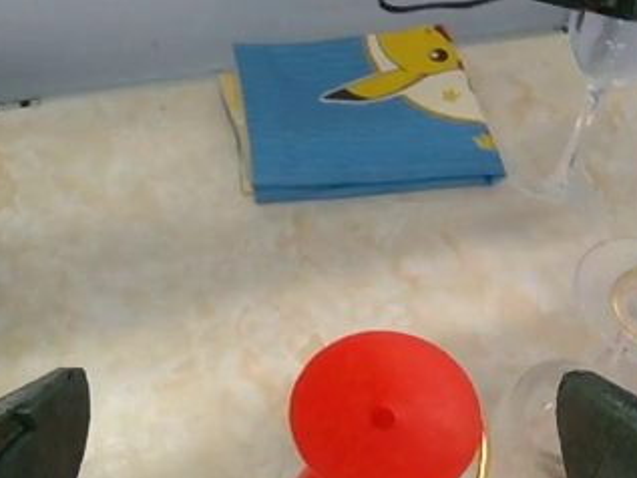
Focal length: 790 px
Prompt: what's the real distance point <292, 121> to point <59, 133>
A) 11.9 centimeters
B) 21.2 centimeters
Response: B) 21.2 centimeters

Prompt: Between point <256, 282> and point <384, 51>, what's the distance?
A) 13.7 centimeters
B) 29.8 centimeters
Response: B) 29.8 centimeters

Prompt: Along the viewing direction, how far away is point <443, 260>?
A) 67.7 centimeters
B) 14.1 centimeters
C) 23.8 centimeters
D) 40.1 centimeters
Response: A) 67.7 centimeters

